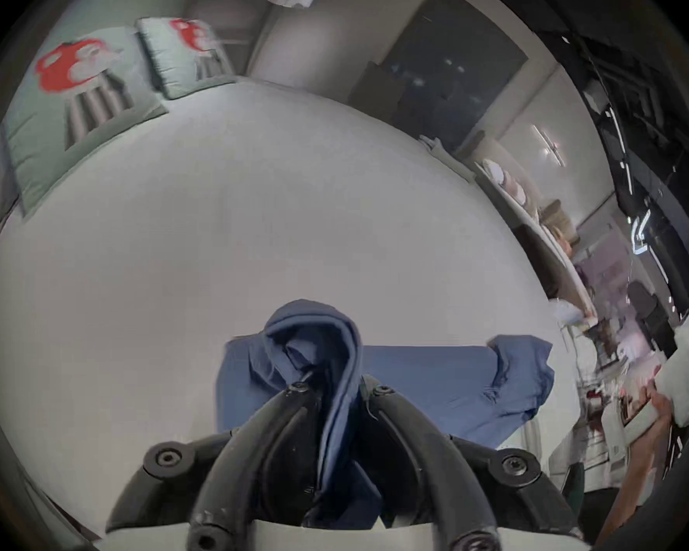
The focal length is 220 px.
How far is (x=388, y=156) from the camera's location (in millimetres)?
626

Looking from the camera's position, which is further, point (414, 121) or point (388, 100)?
point (414, 121)

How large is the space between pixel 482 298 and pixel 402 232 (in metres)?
0.207

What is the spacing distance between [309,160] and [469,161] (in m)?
2.904

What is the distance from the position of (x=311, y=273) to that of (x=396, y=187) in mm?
361

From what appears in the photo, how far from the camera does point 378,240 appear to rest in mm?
337

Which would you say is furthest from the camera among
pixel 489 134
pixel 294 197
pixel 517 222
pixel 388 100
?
pixel 489 134

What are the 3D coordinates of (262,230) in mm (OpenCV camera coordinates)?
(-101, -56, 257)

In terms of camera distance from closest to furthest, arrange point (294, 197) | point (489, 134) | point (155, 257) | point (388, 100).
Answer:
1. point (155, 257)
2. point (294, 197)
3. point (388, 100)
4. point (489, 134)

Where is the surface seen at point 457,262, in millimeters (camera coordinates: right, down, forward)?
(228, -27, 409)

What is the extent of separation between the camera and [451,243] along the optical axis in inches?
17.55

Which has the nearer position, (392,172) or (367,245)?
(367,245)

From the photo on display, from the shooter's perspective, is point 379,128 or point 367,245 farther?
point 379,128

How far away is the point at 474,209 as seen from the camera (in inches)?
28.28

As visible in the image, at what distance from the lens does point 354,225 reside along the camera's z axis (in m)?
0.335

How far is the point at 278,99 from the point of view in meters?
0.634

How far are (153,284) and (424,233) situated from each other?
1.430 feet

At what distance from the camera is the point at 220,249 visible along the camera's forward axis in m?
0.218

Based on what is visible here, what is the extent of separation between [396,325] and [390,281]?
6.5 cm

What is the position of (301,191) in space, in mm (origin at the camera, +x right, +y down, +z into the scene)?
(-69, -134, 333)

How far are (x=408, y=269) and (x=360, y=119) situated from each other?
85.3 centimetres

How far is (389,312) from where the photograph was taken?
26.1 centimetres

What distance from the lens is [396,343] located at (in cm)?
23.8
